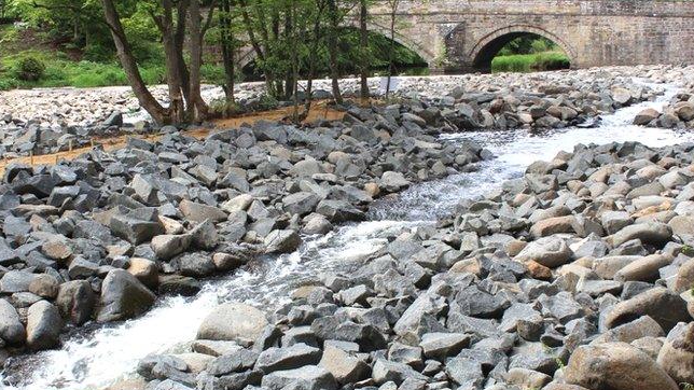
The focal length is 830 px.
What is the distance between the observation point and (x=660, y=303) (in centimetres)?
535

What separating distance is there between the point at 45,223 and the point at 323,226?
319cm

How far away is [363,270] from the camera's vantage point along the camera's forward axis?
7941 millimetres

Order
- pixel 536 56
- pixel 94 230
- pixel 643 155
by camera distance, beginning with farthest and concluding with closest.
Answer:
pixel 536 56 → pixel 643 155 → pixel 94 230

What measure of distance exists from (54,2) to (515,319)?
54.0ft

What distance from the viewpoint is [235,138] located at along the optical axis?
13649mm

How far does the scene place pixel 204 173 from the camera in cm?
1164

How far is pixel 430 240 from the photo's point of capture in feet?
28.4

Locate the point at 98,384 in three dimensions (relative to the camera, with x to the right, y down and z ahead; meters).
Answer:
(-1.93, 1.47, 6.37)

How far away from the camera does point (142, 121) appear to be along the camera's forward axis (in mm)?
17624

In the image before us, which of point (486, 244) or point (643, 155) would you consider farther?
point (643, 155)

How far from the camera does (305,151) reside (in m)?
13.3

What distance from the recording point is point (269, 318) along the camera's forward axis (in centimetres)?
684

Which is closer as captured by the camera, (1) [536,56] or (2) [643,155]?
(2) [643,155]

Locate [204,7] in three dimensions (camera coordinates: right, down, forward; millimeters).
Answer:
(-3934, -5170, 23037)

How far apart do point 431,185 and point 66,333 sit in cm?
656

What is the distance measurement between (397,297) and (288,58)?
11.2m

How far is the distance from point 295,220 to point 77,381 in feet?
13.6

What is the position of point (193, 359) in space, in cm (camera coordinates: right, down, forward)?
(-115, 123, 615)

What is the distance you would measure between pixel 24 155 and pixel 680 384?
12438mm

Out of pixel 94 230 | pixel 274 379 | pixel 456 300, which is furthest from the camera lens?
pixel 94 230

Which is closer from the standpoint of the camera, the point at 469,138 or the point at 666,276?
the point at 666,276

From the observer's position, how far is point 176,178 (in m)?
11.3
